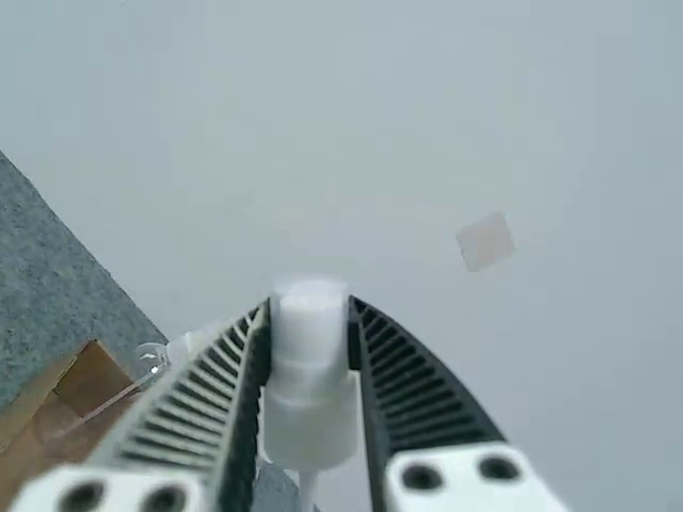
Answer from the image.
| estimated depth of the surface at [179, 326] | 62.2 cm. |
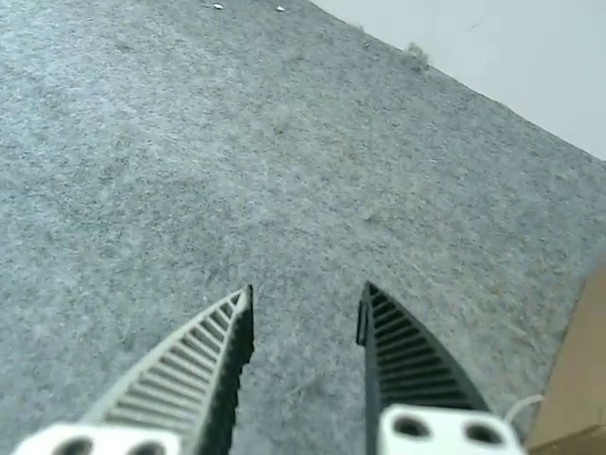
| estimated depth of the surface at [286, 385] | 19.0 cm. |
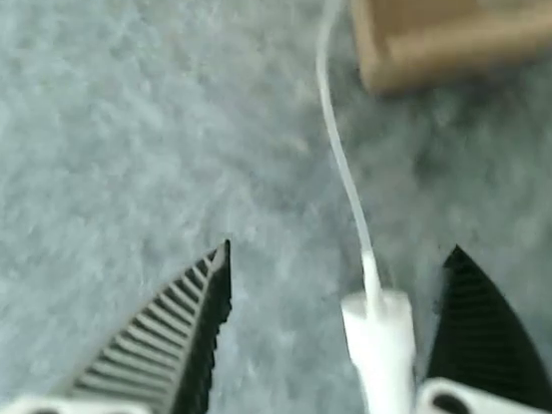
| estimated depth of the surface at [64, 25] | 17.8 cm. |
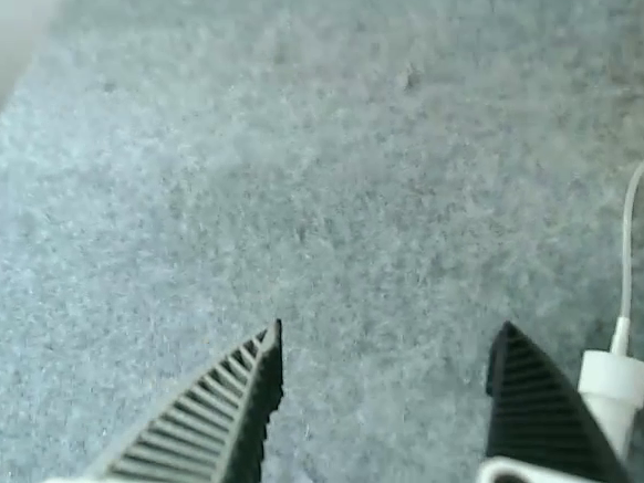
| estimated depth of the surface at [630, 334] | 19.9 cm. |
